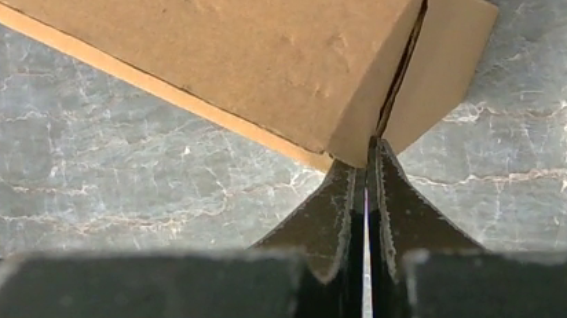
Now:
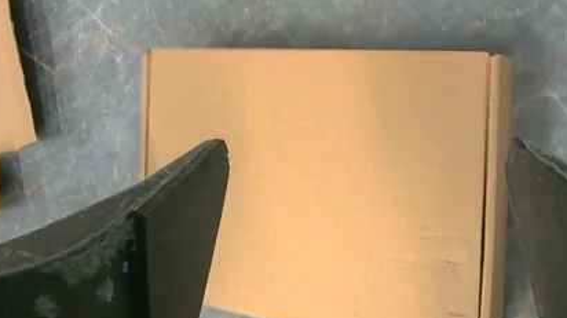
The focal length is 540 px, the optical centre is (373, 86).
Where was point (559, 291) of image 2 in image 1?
on the gripper
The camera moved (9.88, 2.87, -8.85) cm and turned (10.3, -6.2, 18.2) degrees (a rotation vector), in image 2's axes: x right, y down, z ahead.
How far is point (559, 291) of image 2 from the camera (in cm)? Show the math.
Match in image 1: it moves with the camera, so can't triangulate
Depth by eye ≈ 11.1 cm
